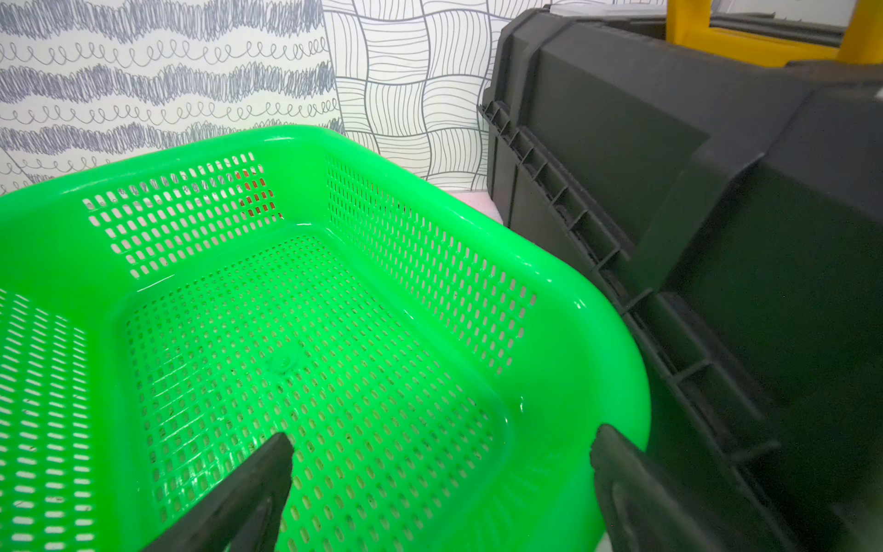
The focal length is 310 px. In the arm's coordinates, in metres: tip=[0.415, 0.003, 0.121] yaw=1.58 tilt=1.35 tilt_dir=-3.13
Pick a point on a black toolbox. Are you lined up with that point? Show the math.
Black toolbox: pixel (716, 191)
Going straight down, the gripper lands at: (437, 539)
Offset right in the picture ~ 0.091 m
Offset up in the picture ~ 0.053 m
Picture right, in the arm's axes = (cos(yaw), sin(yaw)) = (cos(1.58), sin(1.58)) = (-0.009, 1.000)
Picture up, in the arm's axes = (-sin(yaw), cos(yaw)) = (-1.000, -0.009)
Move = offset right * picture right + offset up * picture up = 0.091 * (-0.009, 1.000) + 0.053 * (-1.000, -0.009) = (-0.054, 0.091) m
Target = tip + move = (0.415, 0.003) + (-0.054, 0.091) = (0.361, 0.094) m
Length of the move = sqrt((-0.054)**2 + 0.091**2) = 0.106 m
Lined up (within 0.02 m)? 0.106 >= 0.02, so no
